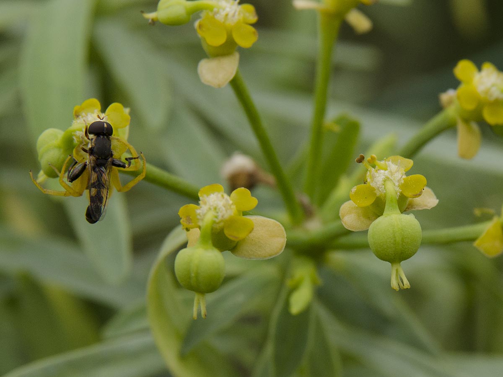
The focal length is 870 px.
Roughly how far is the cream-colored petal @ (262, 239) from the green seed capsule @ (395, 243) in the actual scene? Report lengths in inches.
0.5 in
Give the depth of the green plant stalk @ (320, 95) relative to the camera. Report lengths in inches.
4.0 in
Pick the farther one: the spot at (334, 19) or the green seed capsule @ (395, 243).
the spot at (334, 19)
